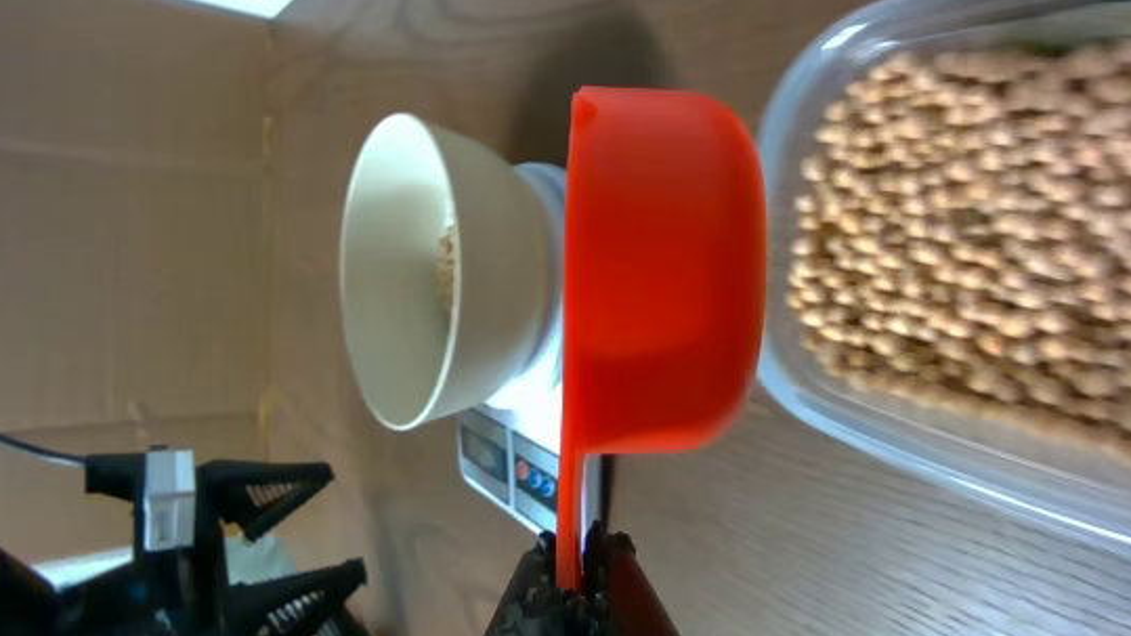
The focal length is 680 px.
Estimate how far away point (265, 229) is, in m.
1.05
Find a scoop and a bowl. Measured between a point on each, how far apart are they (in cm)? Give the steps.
Scoop: pixel (659, 267), depth ≈ 8.9 cm
Bowl: pixel (418, 278), depth ≈ 44.4 cm
Gap in the image plane ≈ 11.1 cm
Depth gap = 44.4 - 8.9 = 35.5 cm
Straight-line distance = sqrt(gap in the image plane^2 + depth gap^2) = sqrt(11.1^2 + 35.5^2) = 37.2 cm
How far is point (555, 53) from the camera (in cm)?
41.0
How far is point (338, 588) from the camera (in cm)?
39.9
